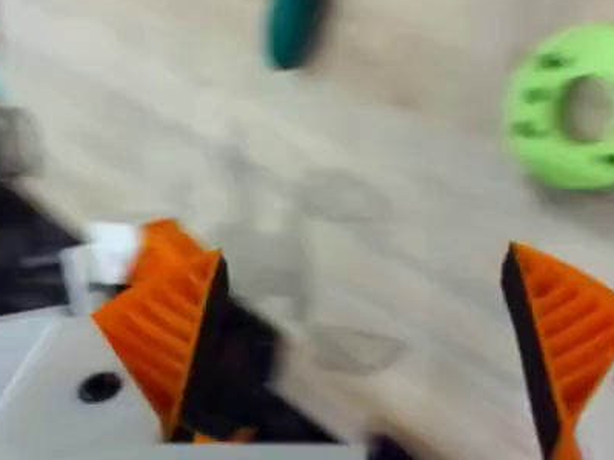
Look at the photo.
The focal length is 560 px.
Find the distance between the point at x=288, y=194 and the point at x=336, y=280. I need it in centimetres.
~8.7 centimetres
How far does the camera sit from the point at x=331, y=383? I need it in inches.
Around 20.5 inches.
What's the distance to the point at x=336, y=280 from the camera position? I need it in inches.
Roughly 19.0 inches.
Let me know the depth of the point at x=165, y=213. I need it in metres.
I'd estimate 0.635 metres.
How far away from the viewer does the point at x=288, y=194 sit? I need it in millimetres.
Close to 498 millimetres.
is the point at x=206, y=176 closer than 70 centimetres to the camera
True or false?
True
